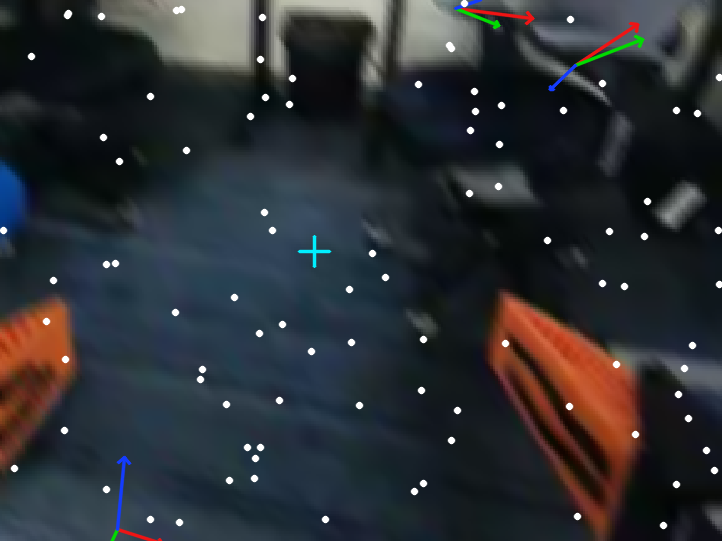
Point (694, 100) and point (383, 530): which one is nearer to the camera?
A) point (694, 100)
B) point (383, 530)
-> B
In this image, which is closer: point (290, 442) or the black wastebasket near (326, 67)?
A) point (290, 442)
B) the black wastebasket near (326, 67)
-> A
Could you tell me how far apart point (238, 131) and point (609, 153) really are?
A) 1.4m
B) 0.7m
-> A
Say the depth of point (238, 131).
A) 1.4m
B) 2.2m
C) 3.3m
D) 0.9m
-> B
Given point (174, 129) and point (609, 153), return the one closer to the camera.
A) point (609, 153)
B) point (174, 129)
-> A
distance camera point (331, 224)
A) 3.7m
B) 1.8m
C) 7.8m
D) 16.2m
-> B
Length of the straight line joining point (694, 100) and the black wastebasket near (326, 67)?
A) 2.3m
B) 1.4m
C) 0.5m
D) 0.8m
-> B
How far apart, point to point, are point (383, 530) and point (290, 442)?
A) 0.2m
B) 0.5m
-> A
